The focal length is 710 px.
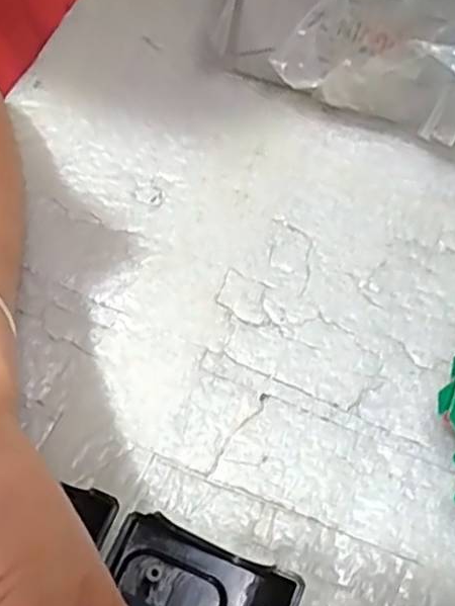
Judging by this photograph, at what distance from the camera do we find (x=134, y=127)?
35.6 cm

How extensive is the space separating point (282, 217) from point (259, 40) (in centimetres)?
8.8

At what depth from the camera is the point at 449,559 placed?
27.0cm

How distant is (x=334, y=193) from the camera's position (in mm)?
350

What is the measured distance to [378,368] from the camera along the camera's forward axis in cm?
30.5

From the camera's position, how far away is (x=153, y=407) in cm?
28.6

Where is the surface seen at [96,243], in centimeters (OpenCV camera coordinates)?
(-5.8, -2.6, 32.1)

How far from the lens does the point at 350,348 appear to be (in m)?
0.309

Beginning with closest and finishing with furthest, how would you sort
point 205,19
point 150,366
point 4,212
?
1. point 4,212
2. point 150,366
3. point 205,19

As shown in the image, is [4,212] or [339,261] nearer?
[4,212]

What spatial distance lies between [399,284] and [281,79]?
0.392 feet

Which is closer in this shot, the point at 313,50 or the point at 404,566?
the point at 404,566

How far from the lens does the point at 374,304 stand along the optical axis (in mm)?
321

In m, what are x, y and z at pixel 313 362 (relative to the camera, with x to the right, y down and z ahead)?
(0.037, 0.026, 0.303)

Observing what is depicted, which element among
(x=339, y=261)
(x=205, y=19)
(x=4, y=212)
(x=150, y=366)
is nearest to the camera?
(x=4, y=212)

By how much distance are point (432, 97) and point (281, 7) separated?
3.19 inches

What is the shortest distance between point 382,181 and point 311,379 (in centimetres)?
11.5

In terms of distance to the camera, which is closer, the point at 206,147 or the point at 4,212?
the point at 4,212

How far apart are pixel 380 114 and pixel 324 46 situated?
4.5cm

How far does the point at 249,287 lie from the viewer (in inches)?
12.54

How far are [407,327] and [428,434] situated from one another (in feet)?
0.165

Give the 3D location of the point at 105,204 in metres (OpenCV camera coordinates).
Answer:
(-0.056, -0.044, 0.331)

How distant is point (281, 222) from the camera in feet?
1.112
